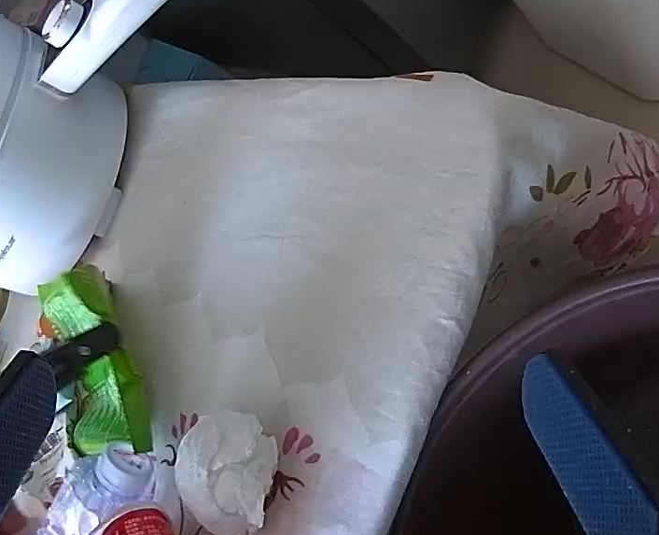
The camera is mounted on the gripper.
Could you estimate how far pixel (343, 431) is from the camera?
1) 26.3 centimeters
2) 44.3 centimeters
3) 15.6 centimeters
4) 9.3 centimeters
1
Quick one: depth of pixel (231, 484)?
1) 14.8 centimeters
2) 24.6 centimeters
2
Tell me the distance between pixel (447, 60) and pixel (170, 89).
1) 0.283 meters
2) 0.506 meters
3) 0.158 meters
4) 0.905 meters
1
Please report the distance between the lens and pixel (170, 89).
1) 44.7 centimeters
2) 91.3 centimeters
1
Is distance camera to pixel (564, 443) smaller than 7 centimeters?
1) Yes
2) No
2
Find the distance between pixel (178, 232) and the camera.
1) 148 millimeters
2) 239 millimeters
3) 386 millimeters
3
